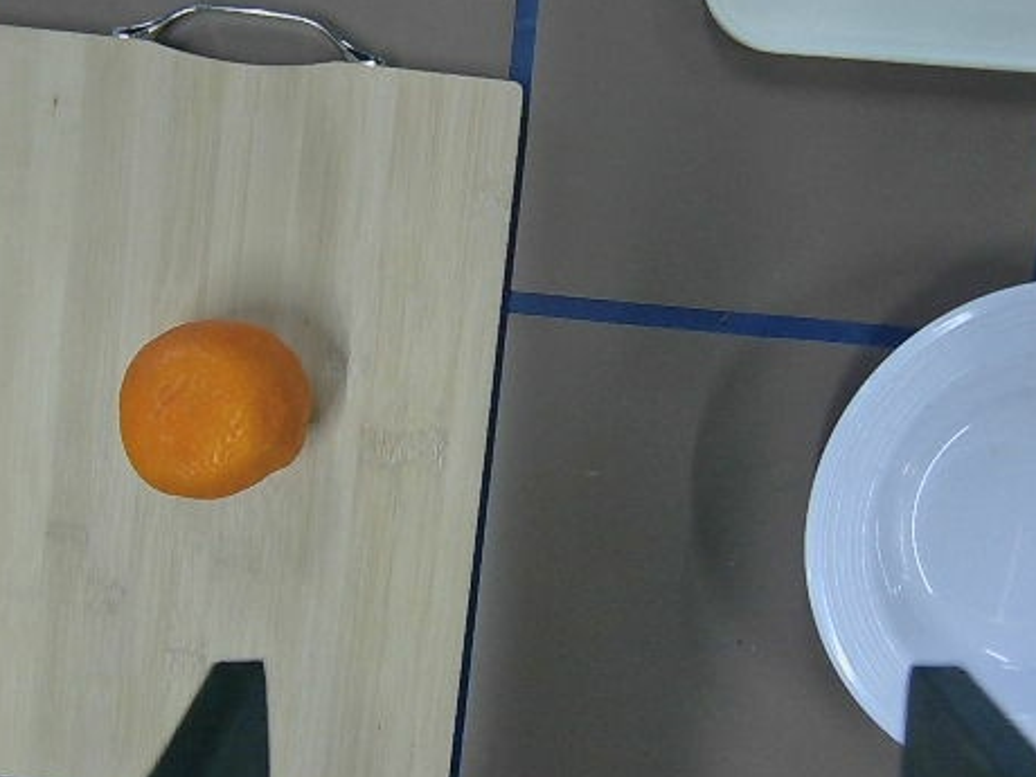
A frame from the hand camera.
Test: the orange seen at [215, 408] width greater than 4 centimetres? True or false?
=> True
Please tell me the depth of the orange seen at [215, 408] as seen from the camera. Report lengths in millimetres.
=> 406 millimetres
